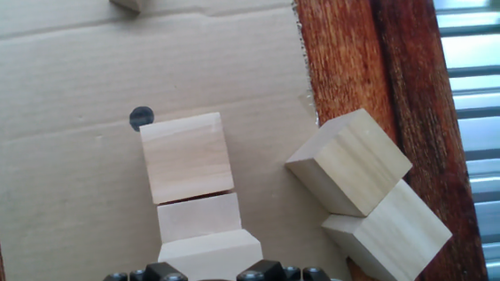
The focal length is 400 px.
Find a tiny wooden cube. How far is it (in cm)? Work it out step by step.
Location: (185, 152)
Opposite edges: (146, 165), (226, 150)
Span in pixels = √((226 − 146)² + (165 − 150)²) = 81 px
Physical span ≈ 5.9 cm
Depth = focal length × physical span ÷ span in pixels = 400 × 5.9 ÷ 81 = 29.1 cm
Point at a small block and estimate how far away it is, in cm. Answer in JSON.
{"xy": [392, 240], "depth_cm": 30.4}
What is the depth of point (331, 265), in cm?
35.7
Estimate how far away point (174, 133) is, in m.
0.293
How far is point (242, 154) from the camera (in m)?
0.356
